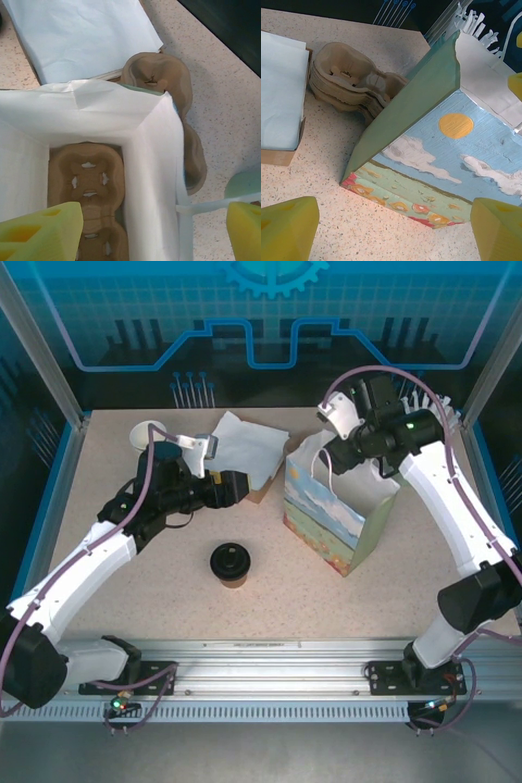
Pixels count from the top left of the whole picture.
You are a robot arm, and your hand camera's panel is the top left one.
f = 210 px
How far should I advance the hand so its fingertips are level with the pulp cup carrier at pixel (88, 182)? Approx. 20.2 centimetres
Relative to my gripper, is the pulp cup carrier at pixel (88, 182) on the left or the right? Left
